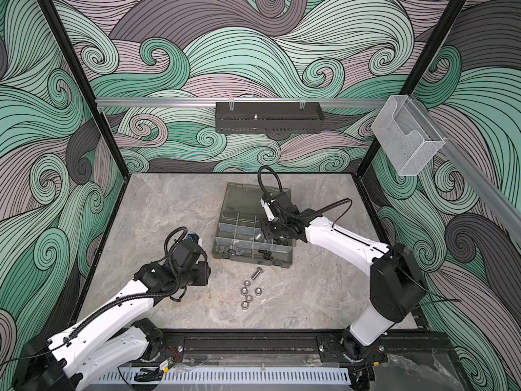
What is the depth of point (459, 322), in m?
0.742
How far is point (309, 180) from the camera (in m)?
1.214
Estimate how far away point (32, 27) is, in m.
0.697
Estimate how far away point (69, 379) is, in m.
0.401
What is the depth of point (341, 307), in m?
0.835
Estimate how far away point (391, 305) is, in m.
0.460
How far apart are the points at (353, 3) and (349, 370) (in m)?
1.097
